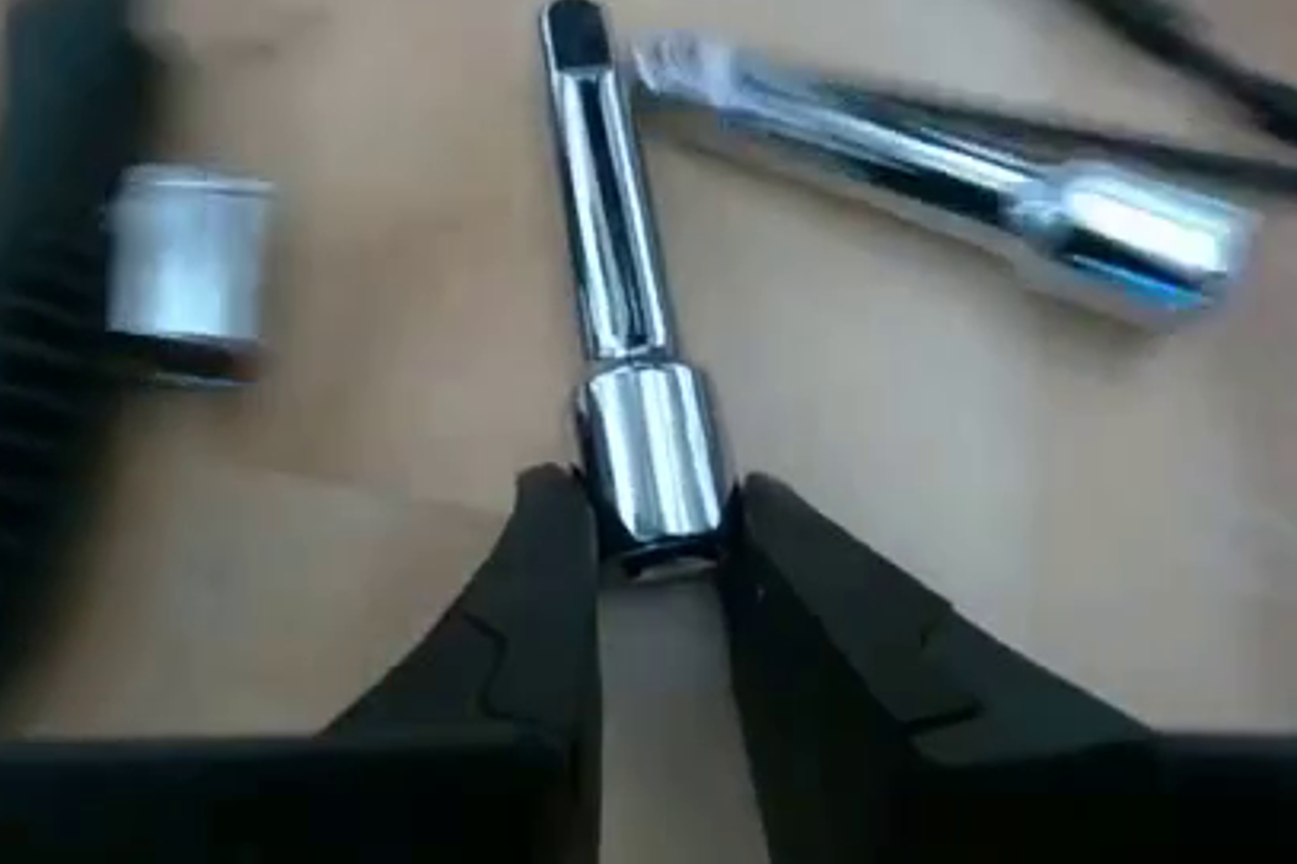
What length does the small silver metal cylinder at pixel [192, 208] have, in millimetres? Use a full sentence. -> The estimate for the length of the small silver metal cylinder at pixel [192, 208] is 25 mm.
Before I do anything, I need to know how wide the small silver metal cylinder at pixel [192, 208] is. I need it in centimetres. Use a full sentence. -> The small silver metal cylinder at pixel [192, 208] measures 1.5 cm across.
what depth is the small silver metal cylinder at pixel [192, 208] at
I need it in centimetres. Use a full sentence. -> The range from the camera to the small silver metal cylinder at pixel [192, 208] is 11.3 cm.
